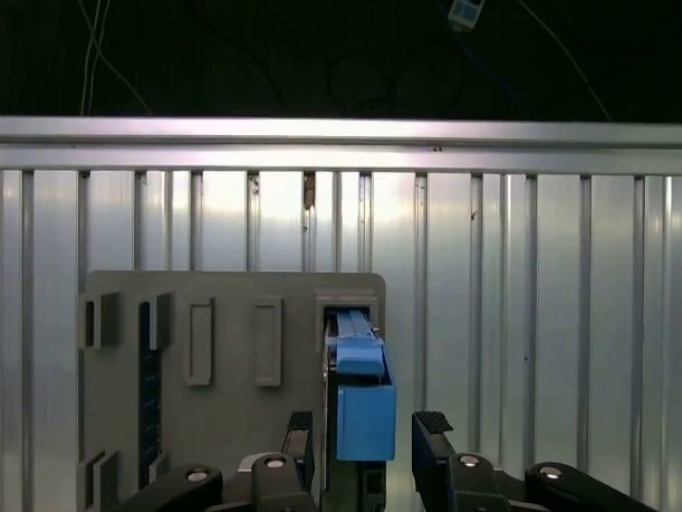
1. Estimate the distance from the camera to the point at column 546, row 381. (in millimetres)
I'd say 319 mm.
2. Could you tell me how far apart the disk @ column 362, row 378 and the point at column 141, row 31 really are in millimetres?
My estimate is 1287 mm.
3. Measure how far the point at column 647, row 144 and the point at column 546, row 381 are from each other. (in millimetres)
~186 mm
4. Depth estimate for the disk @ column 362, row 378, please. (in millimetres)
Depth: 163 mm.
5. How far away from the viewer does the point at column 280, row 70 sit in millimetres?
Roughly 1156 mm from the viewpoint.
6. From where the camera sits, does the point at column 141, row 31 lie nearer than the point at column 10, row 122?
no
